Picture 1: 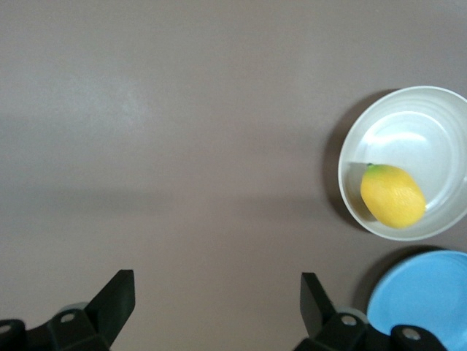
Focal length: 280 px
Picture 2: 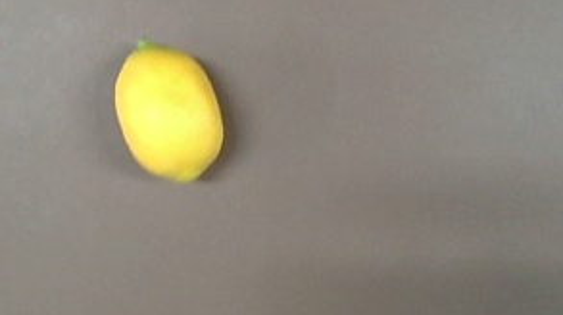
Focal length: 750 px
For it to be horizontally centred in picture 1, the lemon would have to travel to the left.
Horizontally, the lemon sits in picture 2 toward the left.
